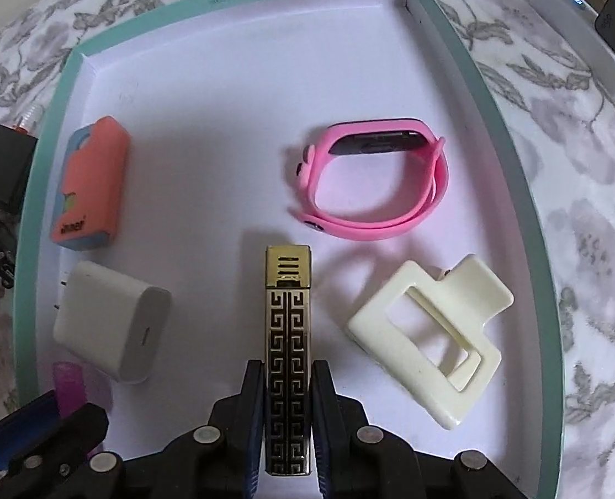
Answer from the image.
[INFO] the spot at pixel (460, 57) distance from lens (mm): 138
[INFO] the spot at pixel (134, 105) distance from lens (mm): 174
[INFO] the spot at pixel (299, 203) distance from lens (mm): 146
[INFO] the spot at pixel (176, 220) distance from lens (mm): 150
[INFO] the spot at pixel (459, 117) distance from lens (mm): 152
